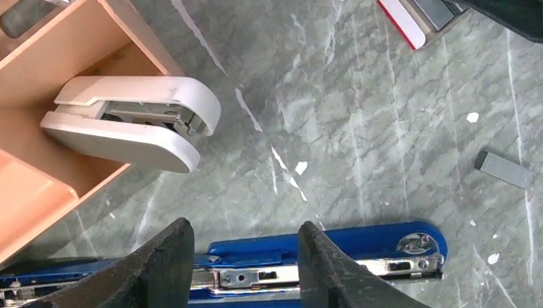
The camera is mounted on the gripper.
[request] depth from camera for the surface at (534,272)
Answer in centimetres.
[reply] about 29.0 cm
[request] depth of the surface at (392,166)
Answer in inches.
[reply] about 11.0 in
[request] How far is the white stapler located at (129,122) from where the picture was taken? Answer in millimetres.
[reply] about 213 mm
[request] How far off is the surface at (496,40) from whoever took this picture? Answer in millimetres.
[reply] about 274 mm
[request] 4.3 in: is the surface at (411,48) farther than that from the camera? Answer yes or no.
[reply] yes
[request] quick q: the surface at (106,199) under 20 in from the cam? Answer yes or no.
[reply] yes
